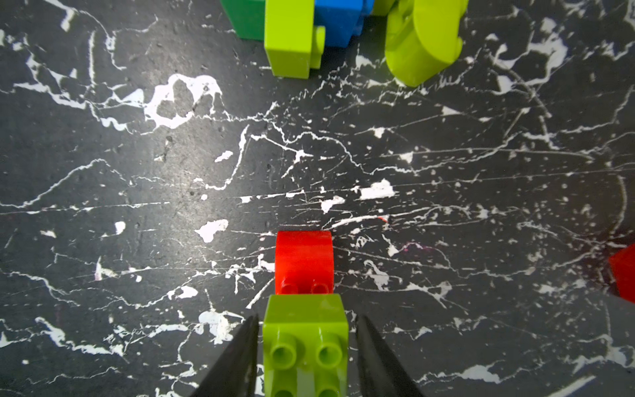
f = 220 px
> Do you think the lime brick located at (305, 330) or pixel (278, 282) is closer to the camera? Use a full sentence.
Looking at the lime brick located at (305, 330) and pixel (278, 282), the camera sits closer to the lime brick located at (305, 330).
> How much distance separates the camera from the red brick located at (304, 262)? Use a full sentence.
The red brick located at (304, 262) appears at a camera distance of 11.2 centimetres.
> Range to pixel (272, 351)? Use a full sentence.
Pixel (272, 351) lies at roughly 7.5 centimetres from the camera.
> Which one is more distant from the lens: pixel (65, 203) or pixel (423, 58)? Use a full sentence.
For pixel (65, 203) versus pixel (423, 58), the deeper object is pixel (65, 203).
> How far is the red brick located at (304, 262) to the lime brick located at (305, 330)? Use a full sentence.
Taking depth into account, the red brick located at (304, 262) and the lime brick located at (305, 330) are 3.6 centimetres apart.
